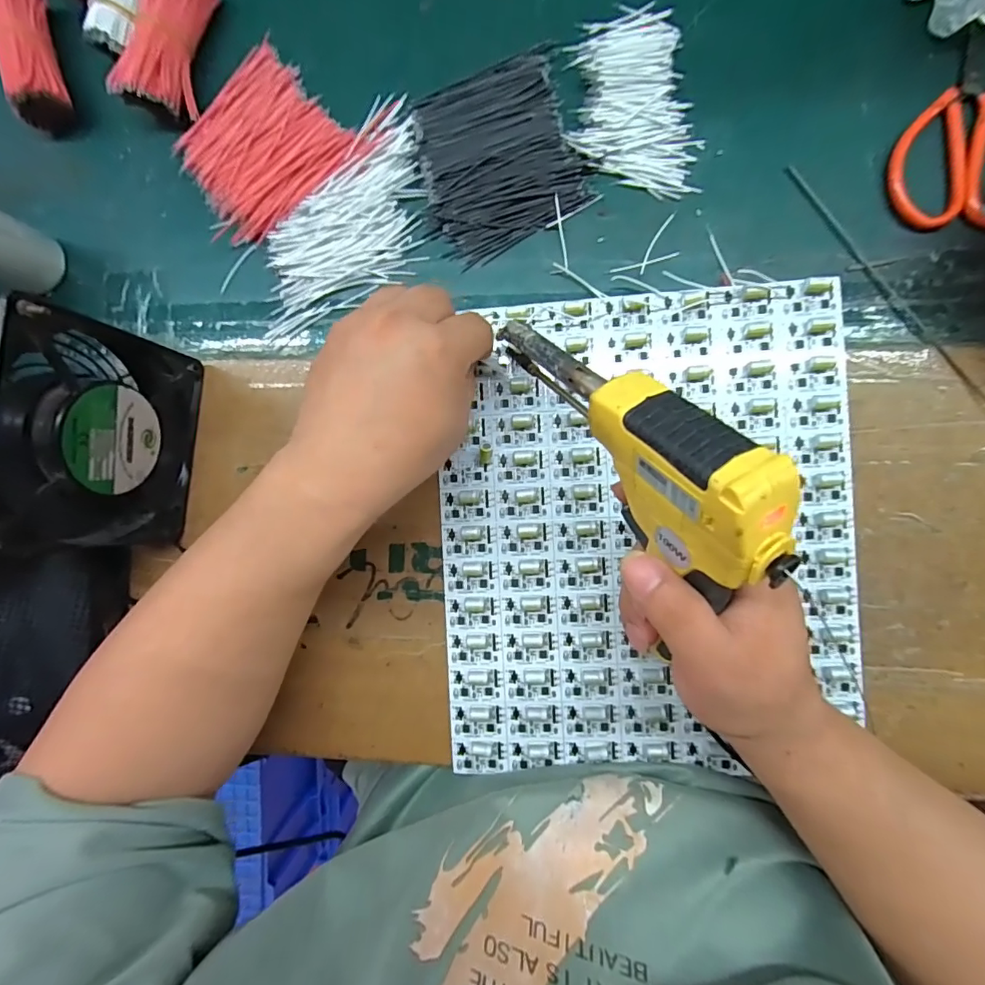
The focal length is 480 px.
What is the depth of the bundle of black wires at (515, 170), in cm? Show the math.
Opposite edges: (472, 75), (524, 240)
True span ~ 10.8 cm
Span in pixels = sqrt((524 - 472)**2 + (240 - 75)**2) = 173 px
Distance = focal length * true span / span in pixels = 480 * 10.8 / 173 = 30.0 cm
